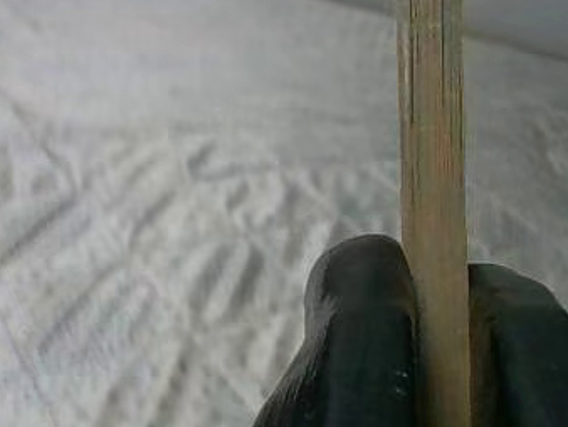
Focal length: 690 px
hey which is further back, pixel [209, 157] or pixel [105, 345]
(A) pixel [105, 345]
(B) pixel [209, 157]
B
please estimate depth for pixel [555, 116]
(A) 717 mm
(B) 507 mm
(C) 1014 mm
C
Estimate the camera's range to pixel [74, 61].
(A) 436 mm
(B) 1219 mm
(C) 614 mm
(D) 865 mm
D
